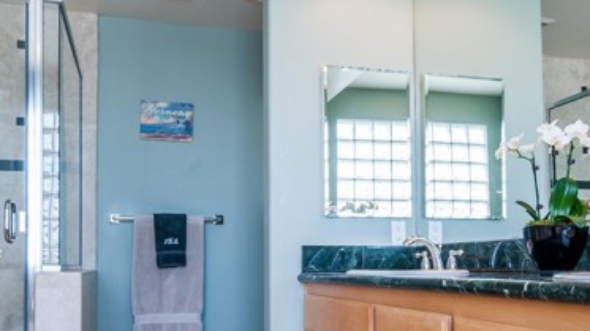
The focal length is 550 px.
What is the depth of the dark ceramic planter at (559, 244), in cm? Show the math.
Endpoints: (523, 240), (587, 240)
Physical size ≈ 16.9 cm
Size in the image = 587 - 523 = 64 px
Depth = focal length * physical size / size in the image = 550 * 16.9 / 64 = 145.2 cm
